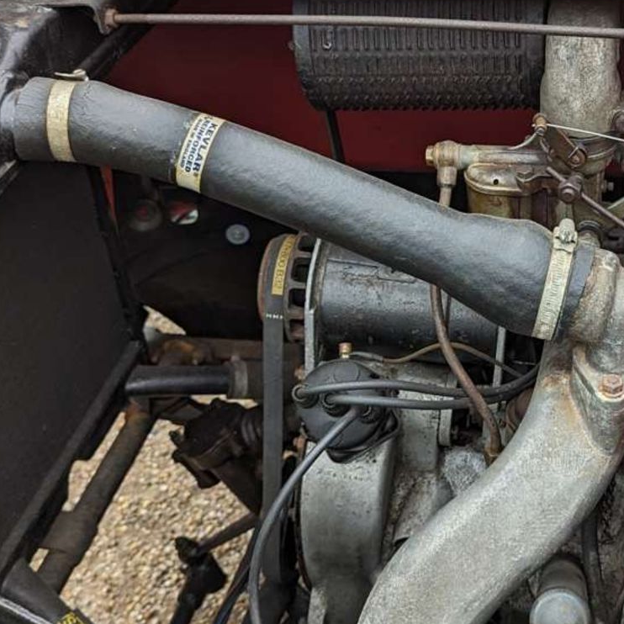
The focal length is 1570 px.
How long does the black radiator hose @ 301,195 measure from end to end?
Roughly 0.294 metres.
